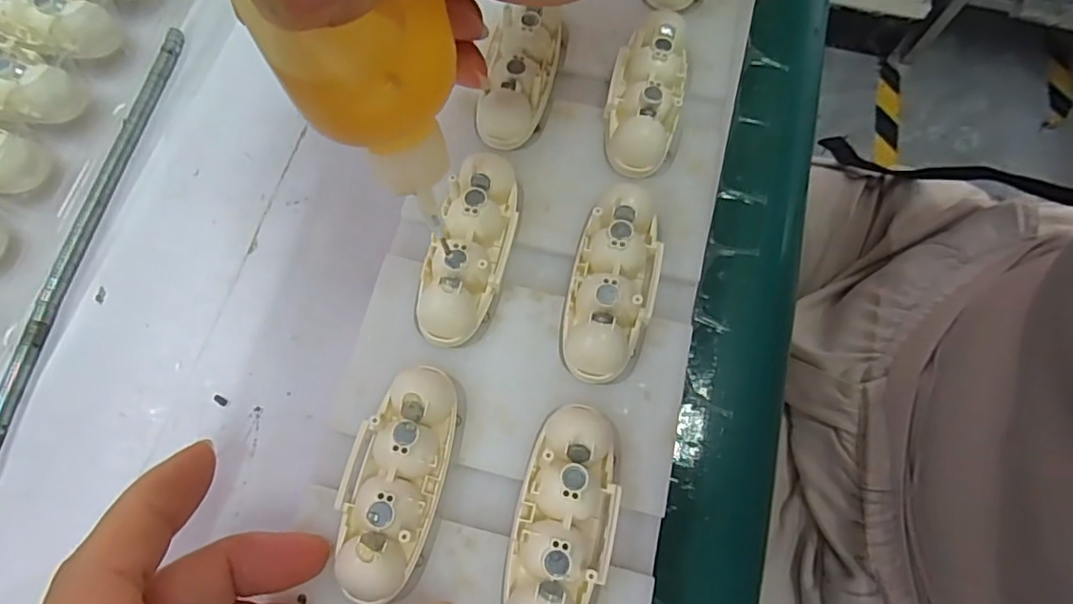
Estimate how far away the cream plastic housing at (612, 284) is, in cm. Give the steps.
Endpoints: (636, 185), (592, 383)
Actual size ≈ 6.1 cm
Size in pixels = √((636 − 592)² + (383 − 185)²) = 203 px
Focal length ≈ 600 px
Depth = focal length × actual size ÷ size in pixels = 600 × 6.1 ÷ 203 = 18.0 cm
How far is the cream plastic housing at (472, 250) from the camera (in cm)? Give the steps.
Endpoints: (495, 154), (442, 347)
Actual size ≈ 6.2 cm
Size in pixels = √((495 − 442)² + (347 − 154)²) = 200 px
Depth = focal length × actual size ÷ size in pixels = 600 × 6.2 ÷ 200 = 18.6 cm
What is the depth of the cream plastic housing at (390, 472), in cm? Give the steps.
Endpoints: (424, 367), (358, 603)
Actual size ≈ 6.7 cm
Size in pixels = √((424 − 358)² + (603 − 367)²) = 245 px
Depth = focal length × actual size ÷ size in pixels = 600 × 6.7 ÷ 245 = 16.4 cm
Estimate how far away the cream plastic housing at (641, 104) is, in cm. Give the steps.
Endpoints: (665, 10), (629, 178)
Actual size ≈ 5.8 cm
Size in pixels = √((665 − 629)² + (178 − 10)²) = 172 px
Depth = focal length × actual size ÷ size in pixels = 600 × 5.8 ÷ 172 = 20.2 cm
